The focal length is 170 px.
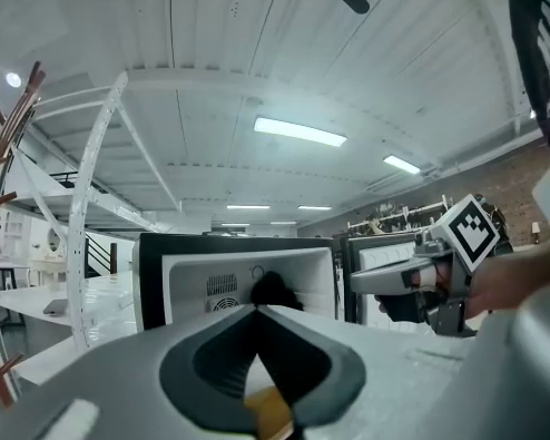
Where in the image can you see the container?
(269, 412)

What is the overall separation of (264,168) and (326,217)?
3.059 meters

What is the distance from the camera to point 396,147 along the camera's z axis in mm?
2692

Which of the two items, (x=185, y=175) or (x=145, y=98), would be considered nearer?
(x=145, y=98)

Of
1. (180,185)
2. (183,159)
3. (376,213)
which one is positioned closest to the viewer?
(183,159)

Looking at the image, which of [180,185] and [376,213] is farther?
[376,213]

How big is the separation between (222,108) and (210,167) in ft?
4.774

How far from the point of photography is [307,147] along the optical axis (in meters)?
2.739

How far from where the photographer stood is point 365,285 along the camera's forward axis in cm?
19.1

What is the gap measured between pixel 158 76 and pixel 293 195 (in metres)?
4.141

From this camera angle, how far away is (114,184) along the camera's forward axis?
111.2 centimetres

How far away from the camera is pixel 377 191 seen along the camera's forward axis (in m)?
4.474

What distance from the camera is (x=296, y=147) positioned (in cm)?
272.3

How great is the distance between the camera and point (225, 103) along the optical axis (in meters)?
1.666

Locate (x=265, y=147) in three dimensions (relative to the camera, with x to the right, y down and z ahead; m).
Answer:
(-0.139, -1.207, 2.662)

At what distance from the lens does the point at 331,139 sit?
1.963 m

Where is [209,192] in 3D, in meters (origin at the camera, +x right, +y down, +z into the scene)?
(-1.700, -0.742, 4.150)

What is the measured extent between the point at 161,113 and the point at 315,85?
1.840m
